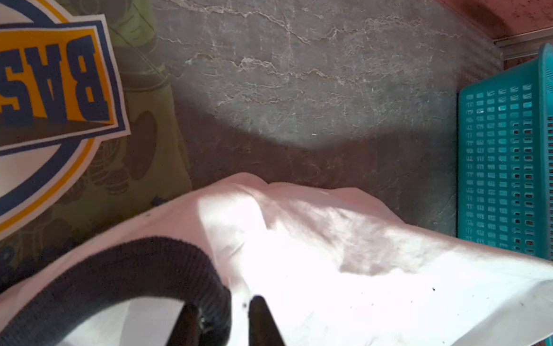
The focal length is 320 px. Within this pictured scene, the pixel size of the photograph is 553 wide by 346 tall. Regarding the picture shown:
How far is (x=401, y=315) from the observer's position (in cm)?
28.9

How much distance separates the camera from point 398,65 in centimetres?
42.2

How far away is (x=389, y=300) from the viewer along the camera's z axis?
27.4 centimetres

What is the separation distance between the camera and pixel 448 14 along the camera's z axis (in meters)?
0.52

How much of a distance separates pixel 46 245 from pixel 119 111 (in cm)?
7.0

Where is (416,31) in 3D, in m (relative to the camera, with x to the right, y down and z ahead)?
(0.187, -0.182, 0.453)

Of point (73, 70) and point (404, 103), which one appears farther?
point (404, 103)

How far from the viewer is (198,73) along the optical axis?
0.752 ft

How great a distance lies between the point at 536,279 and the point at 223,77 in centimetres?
31.3

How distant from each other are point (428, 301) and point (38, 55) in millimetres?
319

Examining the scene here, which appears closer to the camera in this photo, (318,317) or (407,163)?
(318,317)

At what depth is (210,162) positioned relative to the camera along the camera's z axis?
0.24 metres

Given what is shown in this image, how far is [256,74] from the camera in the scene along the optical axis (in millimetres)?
267

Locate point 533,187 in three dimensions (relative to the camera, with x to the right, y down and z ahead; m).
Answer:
(0.309, 0.012, 0.453)

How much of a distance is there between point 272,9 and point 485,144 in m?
0.38

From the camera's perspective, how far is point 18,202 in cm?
13.1

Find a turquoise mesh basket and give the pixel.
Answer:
[527, 166]

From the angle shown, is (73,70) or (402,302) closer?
(73,70)
